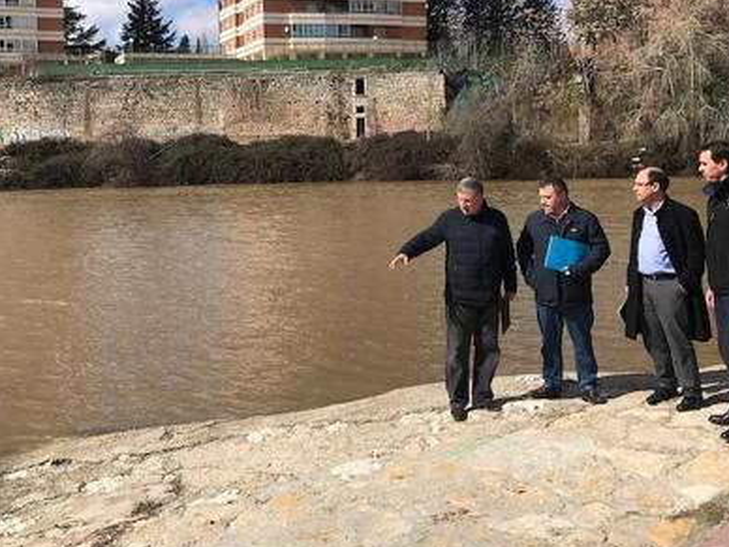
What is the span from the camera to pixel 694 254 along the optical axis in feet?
25.0

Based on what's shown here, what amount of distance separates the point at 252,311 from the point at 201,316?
2.91 feet

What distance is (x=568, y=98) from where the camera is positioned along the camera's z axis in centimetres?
5931

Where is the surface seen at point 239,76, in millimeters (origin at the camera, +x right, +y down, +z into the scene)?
(-7950, -12574, 67425)

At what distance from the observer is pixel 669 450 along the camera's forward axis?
6.70 m

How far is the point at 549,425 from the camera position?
24.2 feet

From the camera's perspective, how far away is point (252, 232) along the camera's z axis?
32372mm

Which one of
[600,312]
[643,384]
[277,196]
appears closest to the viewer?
[643,384]

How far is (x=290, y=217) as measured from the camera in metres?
37.7

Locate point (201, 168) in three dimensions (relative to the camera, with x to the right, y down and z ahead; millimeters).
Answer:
(-9274, -6007, 60428)

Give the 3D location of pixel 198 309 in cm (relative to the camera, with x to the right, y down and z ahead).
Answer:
(-273, 59, 1746)

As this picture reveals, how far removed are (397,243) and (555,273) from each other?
19.0 meters

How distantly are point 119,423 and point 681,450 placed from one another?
18.5 ft

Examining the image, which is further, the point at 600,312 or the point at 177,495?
the point at 600,312

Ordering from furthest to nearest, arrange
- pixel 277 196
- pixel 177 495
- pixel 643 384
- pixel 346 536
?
pixel 277 196, pixel 643 384, pixel 177 495, pixel 346 536

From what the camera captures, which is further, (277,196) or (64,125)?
(64,125)

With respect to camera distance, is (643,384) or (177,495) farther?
(643,384)

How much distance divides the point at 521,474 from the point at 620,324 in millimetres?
8944

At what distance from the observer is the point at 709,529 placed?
5.49m

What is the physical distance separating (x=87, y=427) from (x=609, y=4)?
50339 millimetres

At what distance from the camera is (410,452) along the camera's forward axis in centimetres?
718

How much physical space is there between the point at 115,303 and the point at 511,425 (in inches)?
471

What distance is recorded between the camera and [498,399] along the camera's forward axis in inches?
330
